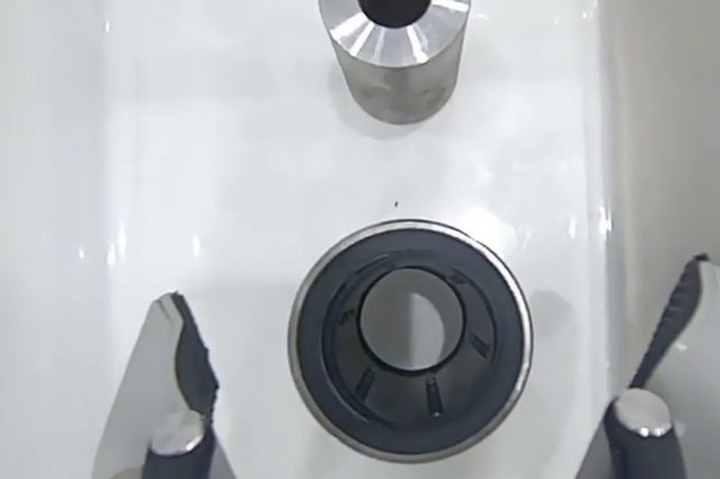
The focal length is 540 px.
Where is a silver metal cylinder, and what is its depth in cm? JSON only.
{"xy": [396, 23], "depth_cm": 13.7}
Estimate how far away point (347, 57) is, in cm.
13.6
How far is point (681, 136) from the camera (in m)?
0.143
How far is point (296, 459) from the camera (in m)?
0.182
